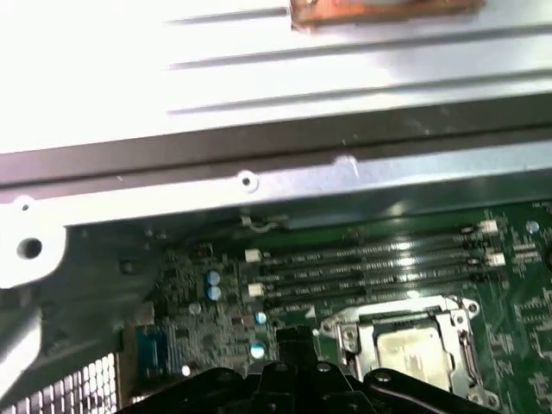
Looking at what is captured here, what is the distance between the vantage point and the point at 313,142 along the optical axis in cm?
7.8

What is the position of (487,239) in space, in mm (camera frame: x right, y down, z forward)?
(132, 18, 210)

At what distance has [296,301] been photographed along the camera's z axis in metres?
0.217

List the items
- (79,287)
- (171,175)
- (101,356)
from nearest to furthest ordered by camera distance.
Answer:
(171,175) → (79,287) → (101,356)

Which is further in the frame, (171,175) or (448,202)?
(448,202)

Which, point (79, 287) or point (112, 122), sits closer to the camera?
point (79, 287)

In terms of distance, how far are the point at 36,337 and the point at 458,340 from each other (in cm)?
21.8

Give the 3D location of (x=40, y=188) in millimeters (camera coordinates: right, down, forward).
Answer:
(-53, -5, 77)

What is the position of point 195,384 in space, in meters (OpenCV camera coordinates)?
(-0.024, 0.052, 0.102)

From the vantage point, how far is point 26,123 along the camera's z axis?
258 mm

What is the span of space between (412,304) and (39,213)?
0.206 metres

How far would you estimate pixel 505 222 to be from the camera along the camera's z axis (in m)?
0.227

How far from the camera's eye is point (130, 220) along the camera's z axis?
8.1 centimetres

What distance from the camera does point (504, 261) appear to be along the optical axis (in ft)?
0.732

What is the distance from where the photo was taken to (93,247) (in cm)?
11.0

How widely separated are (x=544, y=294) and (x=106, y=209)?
0.861 ft

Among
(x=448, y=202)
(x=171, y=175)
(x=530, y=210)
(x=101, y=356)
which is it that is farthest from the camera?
(x=530, y=210)

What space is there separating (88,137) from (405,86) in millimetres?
247

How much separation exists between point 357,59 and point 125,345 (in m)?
0.257

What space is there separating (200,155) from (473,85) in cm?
27.1

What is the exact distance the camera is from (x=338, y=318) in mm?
214

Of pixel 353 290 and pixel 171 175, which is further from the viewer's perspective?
pixel 353 290

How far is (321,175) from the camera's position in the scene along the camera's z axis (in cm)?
7.8
